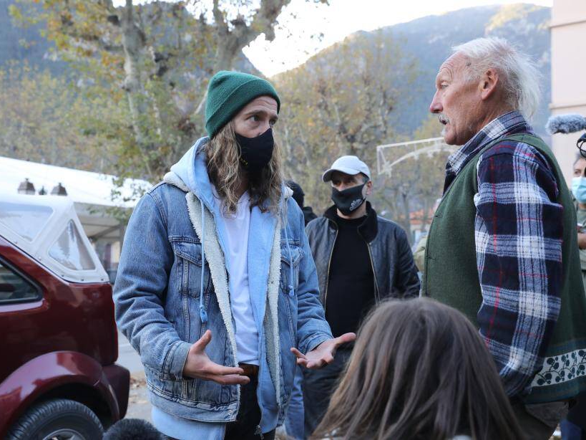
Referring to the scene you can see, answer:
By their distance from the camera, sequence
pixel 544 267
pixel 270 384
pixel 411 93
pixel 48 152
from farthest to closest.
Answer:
pixel 48 152 → pixel 411 93 → pixel 270 384 → pixel 544 267

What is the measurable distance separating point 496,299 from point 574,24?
1728 cm

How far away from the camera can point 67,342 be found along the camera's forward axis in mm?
3821

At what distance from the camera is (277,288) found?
7.30ft

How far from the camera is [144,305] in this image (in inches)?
79.2

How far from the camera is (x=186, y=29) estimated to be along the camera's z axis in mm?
12946

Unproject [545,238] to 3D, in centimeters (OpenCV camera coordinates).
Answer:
(69, 5, 170)

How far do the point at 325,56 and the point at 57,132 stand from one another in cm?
1980

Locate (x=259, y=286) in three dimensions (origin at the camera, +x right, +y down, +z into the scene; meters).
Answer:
(-0.12, 0.23, 2.18)

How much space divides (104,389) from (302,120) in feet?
94.8

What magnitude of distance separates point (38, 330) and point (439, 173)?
4456 centimetres

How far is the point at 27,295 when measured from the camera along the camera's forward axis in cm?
371

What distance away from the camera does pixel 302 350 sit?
2313 mm

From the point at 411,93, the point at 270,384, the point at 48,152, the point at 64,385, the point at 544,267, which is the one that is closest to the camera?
the point at 544,267

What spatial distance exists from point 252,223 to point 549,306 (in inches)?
42.1

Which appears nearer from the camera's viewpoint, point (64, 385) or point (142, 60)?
point (64, 385)

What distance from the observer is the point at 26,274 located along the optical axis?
3735 mm

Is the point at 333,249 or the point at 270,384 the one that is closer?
the point at 270,384

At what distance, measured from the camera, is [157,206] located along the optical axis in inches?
84.1

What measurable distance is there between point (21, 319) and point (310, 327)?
79.3 inches

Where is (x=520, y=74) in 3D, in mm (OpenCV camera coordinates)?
(742, -472, 2024)

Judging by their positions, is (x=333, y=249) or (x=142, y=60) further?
(x=142, y=60)

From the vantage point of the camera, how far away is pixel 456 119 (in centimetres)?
208
